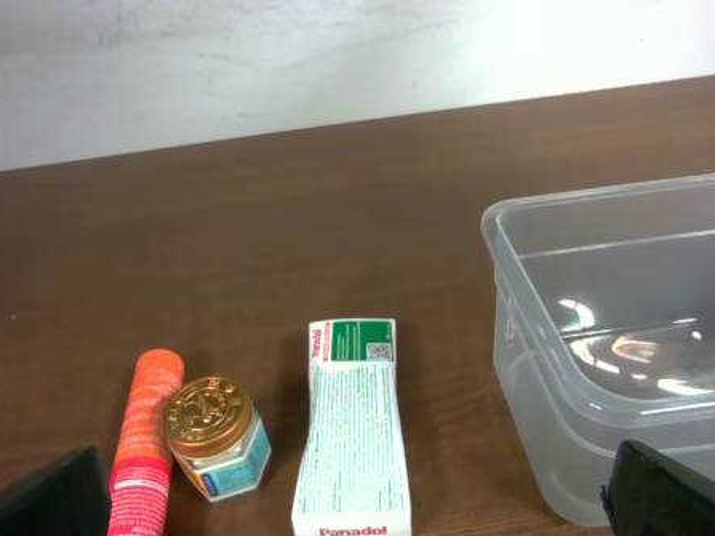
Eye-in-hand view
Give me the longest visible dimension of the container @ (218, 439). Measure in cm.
I'd say 5.9 cm.
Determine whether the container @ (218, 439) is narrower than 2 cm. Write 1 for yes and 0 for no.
0
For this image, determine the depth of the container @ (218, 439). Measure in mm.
The depth is 230 mm.
